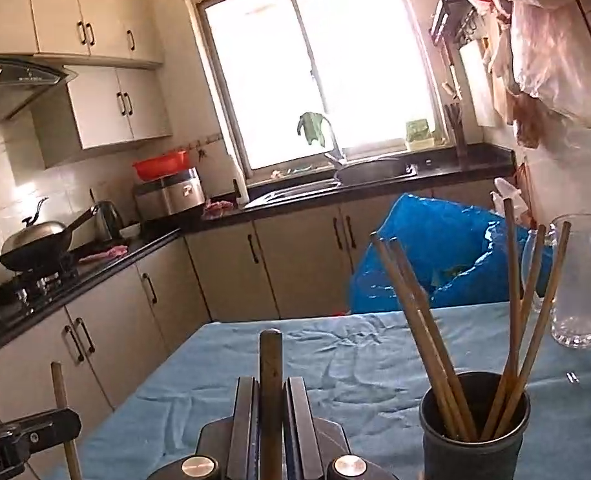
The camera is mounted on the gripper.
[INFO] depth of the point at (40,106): 60.9 in.
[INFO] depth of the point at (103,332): 47.9 in.
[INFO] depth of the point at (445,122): 72.2 in.
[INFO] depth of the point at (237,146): 88.9 in.
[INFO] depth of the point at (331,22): 75.6 in.
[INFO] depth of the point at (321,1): 74.6 in.
